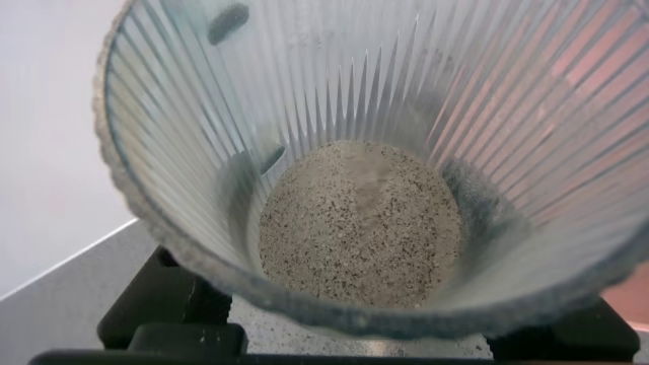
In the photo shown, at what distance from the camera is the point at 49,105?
0.280m

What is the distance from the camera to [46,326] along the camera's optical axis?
0.518 metres

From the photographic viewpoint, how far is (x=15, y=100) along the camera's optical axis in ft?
0.883

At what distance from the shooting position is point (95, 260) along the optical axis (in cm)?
50.2

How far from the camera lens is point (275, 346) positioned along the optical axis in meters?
0.301

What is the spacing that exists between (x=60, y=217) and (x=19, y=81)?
0.243 m

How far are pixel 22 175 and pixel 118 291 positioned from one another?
191 mm

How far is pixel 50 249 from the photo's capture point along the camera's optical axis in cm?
50.3

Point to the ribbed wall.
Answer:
(407, 91)

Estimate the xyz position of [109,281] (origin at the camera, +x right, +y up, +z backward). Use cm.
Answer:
(-30.1, -14.4, -46.7)

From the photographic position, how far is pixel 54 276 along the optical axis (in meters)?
0.555

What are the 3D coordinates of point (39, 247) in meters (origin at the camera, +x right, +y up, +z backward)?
(-0.421, -0.101, -0.489)

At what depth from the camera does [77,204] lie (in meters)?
0.415

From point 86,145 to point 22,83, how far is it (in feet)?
0.268
